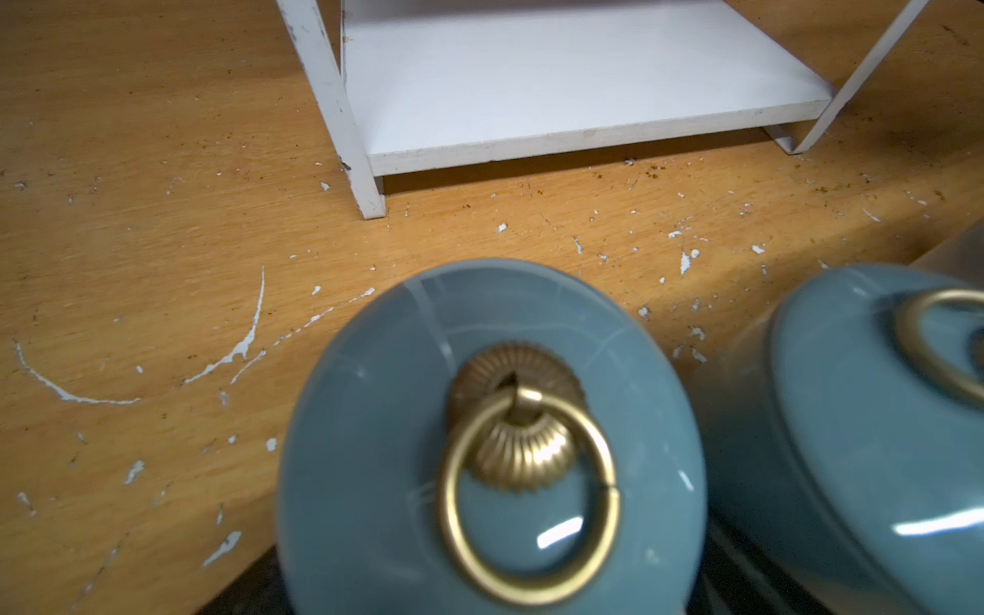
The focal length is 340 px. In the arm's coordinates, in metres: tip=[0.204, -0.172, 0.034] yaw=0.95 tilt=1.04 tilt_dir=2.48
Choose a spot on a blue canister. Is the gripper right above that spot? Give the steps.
Blue canister: pixel (838, 402)
Going straight down, the gripper lands at: (504, 506)
Gap right in the image ≈ 0.058 m
Gap up in the image ≈ 0.012 m
Image right, in the arm's axes = (cos(yaw), sin(yaw)) = (cos(0.95), sin(0.95)) = (0.582, 0.813)
Image up, in the arm's axes = (-sin(yaw), cos(yaw)) = (-0.813, 0.582)
Move = gap right × image right + gap up × image up = 0.058 × (0.582, 0.813) + 0.012 × (-0.813, 0.582) = (0.024, 0.054) m
Goal = tip + move = (0.204, -0.172) + (0.024, 0.054) = (0.228, -0.118) m
Distance to move = √(0.024² + 0.054²) = 0.059 m
Lined up (within 0.02 m)? 0.059 ≥ 0.02, so no
